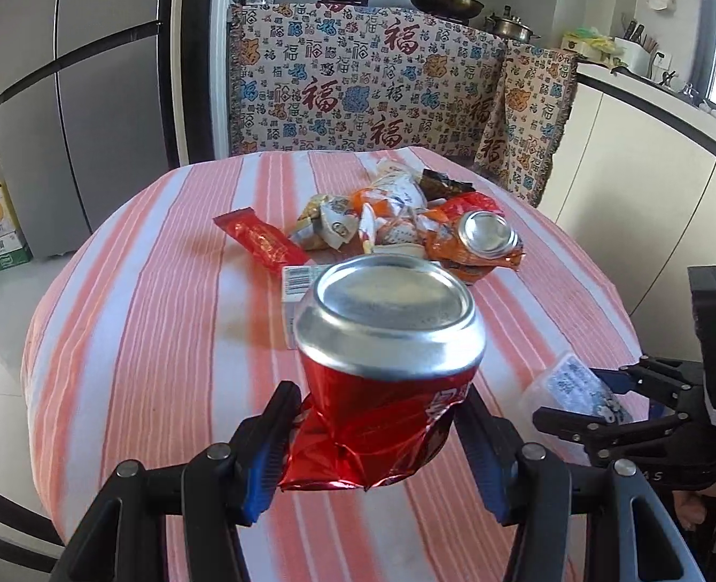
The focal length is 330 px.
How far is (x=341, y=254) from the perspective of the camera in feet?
1.003

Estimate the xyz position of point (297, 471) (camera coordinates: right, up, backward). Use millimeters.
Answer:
(-18, -52, -83)

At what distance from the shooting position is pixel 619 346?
0.250 m

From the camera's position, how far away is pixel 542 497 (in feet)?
0.168

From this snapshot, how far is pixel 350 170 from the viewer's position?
0.472 m

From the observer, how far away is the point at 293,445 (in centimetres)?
8.7

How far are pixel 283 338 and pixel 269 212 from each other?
186mm

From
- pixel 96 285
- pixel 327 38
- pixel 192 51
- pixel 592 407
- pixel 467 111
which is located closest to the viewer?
pixel 592 407

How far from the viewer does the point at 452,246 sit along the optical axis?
28.7 cm

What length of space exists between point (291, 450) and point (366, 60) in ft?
3.599

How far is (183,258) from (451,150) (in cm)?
112.3

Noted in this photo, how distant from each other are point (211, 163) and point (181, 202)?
131mm

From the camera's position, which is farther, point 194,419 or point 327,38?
point 327,38

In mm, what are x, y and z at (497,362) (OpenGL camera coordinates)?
(107, -55, -232)

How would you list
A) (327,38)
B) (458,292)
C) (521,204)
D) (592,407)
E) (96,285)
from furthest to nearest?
(327,38) > (521,204) > (96,285) > (592,407) > (458,292)

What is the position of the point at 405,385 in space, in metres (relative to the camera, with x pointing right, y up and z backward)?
(0.012, -0.023, -0.077)

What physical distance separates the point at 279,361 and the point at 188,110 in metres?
0.948

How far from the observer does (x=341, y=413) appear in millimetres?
83

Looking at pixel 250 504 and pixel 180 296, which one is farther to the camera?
pixel 180 296

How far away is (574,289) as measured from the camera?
0.310 metres

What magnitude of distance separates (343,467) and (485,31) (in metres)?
1.354

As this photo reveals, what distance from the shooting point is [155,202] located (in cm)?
37.0
